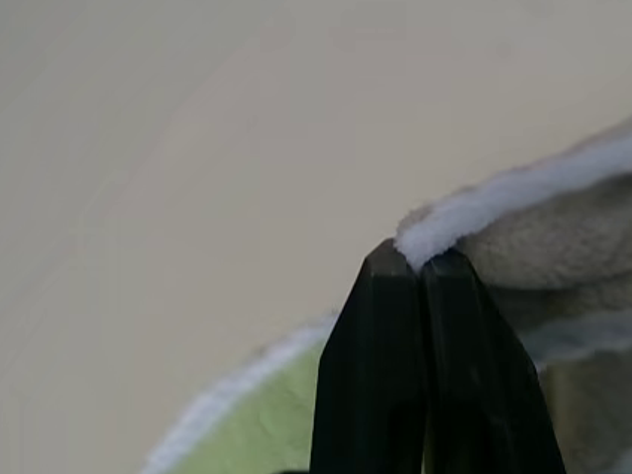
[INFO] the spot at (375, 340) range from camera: 8.4 centimetres.
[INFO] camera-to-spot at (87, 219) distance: 35.9 centimetres.
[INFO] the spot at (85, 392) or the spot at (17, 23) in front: The spot at (85, 392).
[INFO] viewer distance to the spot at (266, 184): 28.7 centimetres.
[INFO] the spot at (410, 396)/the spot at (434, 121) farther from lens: The spot at (434, 121).
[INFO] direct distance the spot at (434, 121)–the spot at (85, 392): 21.4 centimetres.
